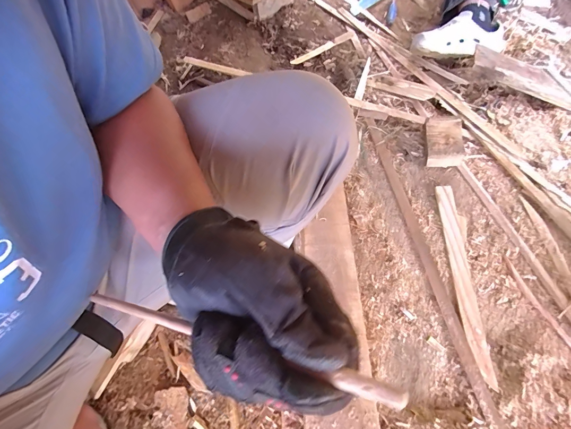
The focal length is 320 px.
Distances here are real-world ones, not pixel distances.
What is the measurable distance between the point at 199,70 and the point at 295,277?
3.360 feet

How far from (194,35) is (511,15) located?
1092 mm

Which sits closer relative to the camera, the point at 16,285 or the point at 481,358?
the point at 16,285

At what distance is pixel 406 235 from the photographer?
0.729 metres

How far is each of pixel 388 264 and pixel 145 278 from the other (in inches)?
19.76

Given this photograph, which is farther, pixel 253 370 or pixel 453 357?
pixel 453 357

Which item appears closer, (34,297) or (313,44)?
(34,297)

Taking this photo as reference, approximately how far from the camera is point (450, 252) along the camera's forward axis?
70.2 centimetres

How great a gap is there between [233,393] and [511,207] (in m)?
0.802

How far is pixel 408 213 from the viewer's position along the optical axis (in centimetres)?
74.9

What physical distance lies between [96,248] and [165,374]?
403 millimetres

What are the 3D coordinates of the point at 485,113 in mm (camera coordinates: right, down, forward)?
(546, -274, 874)

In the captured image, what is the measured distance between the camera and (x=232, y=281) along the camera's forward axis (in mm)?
180

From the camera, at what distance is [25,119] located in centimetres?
18.8

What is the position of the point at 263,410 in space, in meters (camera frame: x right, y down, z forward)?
(-0.039, 0.348, 0.568)

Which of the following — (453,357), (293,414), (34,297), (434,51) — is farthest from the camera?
(434,51)

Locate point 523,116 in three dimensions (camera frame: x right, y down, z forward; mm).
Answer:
(649, -267, 874)

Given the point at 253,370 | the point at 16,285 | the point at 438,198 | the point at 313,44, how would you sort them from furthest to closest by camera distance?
the point at 313,44 → the point at 438,198 → the point at 16,285 → the point at 253,370

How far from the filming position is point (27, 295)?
0.228 metres

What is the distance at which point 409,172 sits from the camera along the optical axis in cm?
81.0

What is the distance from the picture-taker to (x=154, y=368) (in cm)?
61.3

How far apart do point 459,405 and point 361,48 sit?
100.2 centimetres

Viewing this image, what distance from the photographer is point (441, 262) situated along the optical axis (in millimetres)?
691
